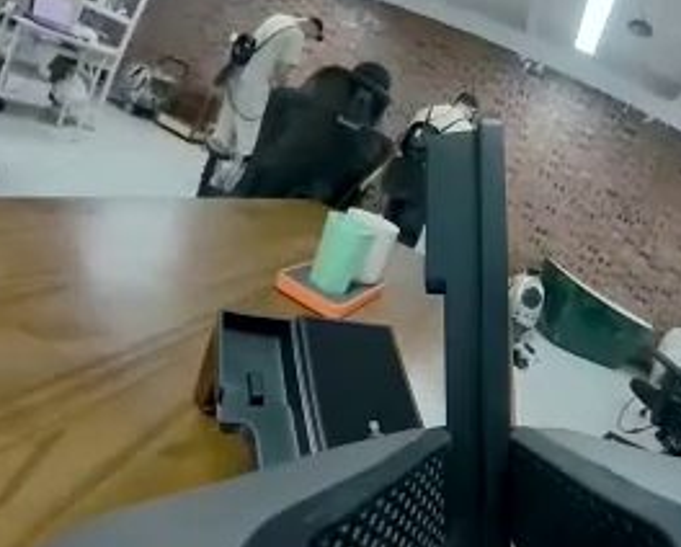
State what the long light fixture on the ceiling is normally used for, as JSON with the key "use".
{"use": "lighting the room"}

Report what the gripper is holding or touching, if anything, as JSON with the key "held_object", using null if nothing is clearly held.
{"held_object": null}

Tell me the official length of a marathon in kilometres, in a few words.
About 42.195 kilometres

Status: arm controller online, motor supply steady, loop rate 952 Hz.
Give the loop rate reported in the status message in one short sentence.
The reported loop rate is 952 Hz.

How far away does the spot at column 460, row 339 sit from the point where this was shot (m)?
~0.10 meters

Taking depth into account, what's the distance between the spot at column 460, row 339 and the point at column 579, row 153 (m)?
~3.82 meters

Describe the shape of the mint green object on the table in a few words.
Roughly cylindrical, like a cup

